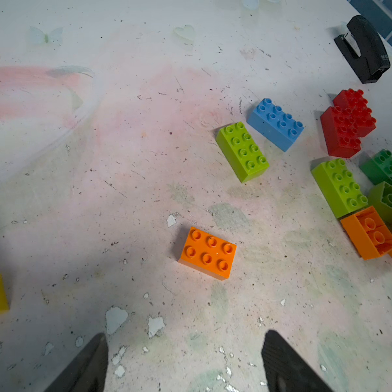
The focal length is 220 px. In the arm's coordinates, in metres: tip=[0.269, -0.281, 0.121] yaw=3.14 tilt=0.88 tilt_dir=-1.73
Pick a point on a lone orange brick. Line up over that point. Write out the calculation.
Lone orange brick: pixel (208, 252)
Spot straight below the gripper: (163, 320)
Offset right in the image ~ 0.038 m
Offset up in the image ~ 0.053 m
Image right, in the arm's axes = (cos(yaw), sin(yaw)) = (cos(3.14), sin(3.14)) = (-1.000, 0.002)
Image up, in the arm's axes = (-sin(yaw), cos(yaw)) = (-0.002, -1.000)
Move = offset right * image right + offset up * image up = 0.038 * (-1.000, 0.002) + 0.053 * (-0.002, -1.000) = (-0.038, -0.053) m
New position = tip + move = (0.269, -0.281) + (-0.038, -0.053) = (0.231, -0.334) m
Distance to move = sqrt((-0.038)**2 + (-0.053)**2) = 0.065 m
Lined up before the move (within 0.02 m)? 0.065 >= 0.02, so no
